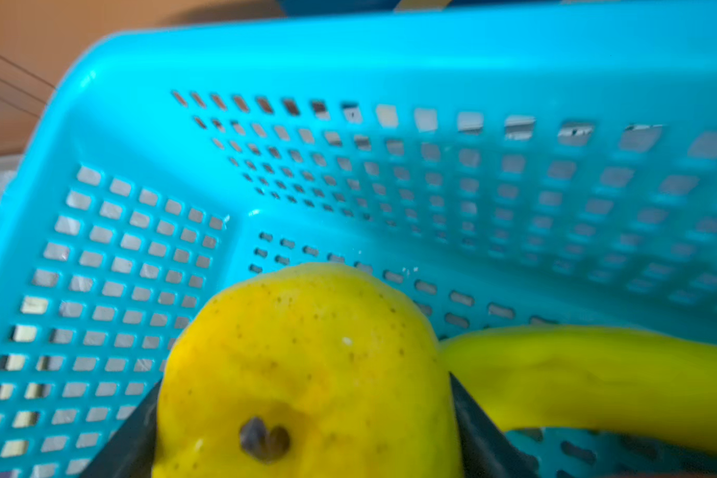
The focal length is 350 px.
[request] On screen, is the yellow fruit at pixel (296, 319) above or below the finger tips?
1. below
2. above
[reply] 2
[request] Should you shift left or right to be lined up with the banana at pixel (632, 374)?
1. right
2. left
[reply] 1
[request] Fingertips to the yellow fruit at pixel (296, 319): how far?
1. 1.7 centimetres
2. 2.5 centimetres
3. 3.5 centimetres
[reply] 3
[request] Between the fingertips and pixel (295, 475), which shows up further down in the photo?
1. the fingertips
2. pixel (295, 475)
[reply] 2
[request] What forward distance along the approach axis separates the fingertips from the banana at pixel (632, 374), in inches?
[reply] 0.2 inches
